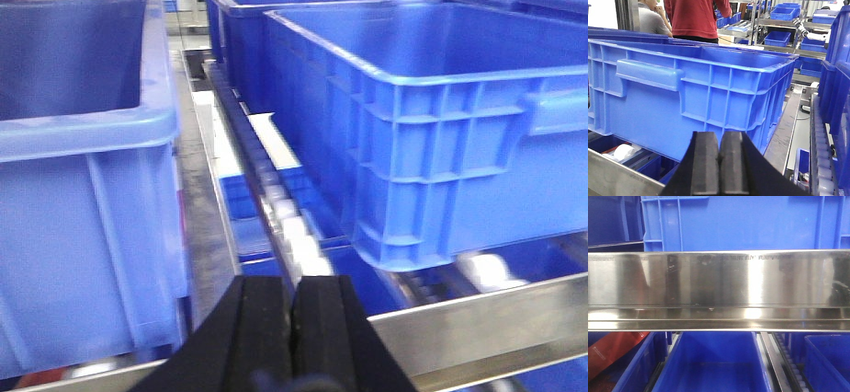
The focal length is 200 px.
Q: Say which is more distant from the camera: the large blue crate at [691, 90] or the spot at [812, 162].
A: The spot at [812, 162] is the farther one.
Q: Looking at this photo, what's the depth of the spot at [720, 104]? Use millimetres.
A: The depth is 257 mm.
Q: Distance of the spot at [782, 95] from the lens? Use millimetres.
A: Roughly 521 mm.
